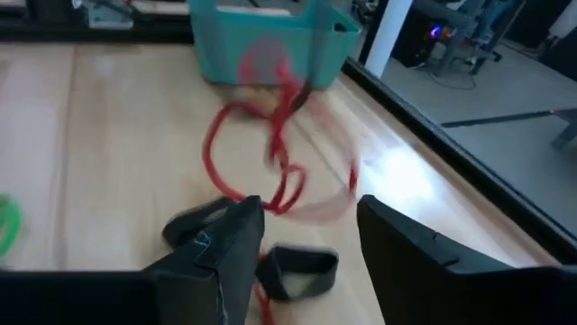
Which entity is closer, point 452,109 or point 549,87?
point 452,109

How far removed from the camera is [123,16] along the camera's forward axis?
0.395 meters

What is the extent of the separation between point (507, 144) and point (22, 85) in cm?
255.7

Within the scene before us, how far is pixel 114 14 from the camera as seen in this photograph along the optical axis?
1.288 ft

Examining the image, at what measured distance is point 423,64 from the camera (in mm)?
2898

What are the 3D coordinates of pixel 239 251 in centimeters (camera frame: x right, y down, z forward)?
(-1.2, 2.2, 7.2)

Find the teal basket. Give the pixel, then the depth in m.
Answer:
(270, 41), 0.316 m

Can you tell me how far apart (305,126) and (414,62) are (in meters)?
2.913

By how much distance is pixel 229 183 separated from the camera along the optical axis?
24.0 cm

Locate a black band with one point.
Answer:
[303, 262]

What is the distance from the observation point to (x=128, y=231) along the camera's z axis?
0.629ft

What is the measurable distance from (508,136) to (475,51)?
131.7 cm

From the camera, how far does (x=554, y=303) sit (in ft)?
0.125

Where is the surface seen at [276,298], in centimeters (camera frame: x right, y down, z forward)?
(-0.6, 8.1, 17.2)

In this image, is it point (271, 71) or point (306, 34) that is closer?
point (306, 34)

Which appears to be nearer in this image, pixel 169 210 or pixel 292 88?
pixel 169 210

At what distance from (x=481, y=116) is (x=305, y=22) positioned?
2442 millimetres

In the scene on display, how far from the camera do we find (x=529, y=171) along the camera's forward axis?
1.861m

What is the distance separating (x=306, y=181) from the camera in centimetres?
25.7
